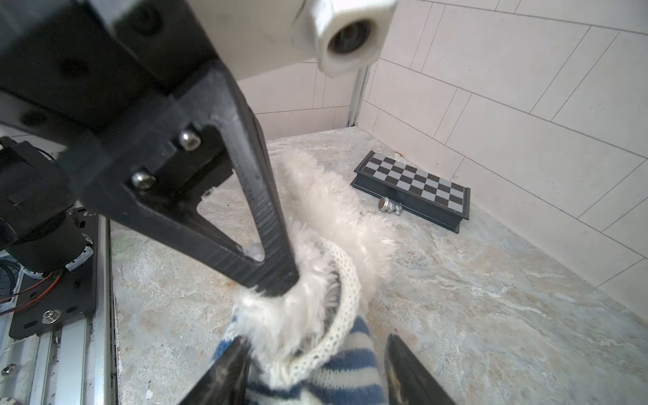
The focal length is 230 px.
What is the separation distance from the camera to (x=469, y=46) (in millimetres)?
510

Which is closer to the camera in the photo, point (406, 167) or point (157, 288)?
point (157, 288)

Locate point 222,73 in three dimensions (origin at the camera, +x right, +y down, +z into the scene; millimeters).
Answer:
(-30, -45, 77)

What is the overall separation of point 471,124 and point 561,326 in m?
0.413

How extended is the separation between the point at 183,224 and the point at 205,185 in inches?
1.11

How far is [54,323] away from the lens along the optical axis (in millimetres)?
259

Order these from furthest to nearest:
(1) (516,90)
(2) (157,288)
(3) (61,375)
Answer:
1. (1) (516,90)
2. (2) (157,288)
3. (3) (61,375)

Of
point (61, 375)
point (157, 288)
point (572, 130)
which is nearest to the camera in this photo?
point (61, 375)

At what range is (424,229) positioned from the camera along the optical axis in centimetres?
46.8

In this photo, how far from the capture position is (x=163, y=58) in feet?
0.219

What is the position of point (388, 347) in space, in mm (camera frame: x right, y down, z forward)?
(28, 45, 84)

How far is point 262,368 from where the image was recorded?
3.06 inches

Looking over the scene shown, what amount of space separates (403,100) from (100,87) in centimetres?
74.6

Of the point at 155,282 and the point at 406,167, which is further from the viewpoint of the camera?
the point at 406,167

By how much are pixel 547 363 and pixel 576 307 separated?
15.0 cm

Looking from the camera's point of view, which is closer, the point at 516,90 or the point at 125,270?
the point at 125,270

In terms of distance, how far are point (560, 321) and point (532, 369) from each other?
120mm

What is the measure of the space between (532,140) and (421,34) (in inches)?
14.09

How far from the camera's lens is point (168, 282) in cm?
32.4

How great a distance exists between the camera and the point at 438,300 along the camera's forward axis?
1.172 feet

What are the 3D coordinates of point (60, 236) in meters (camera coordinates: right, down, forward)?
(-0.314, 0.021, 0.285)

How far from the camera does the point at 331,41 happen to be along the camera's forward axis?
0.322 ft

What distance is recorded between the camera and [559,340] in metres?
0.338
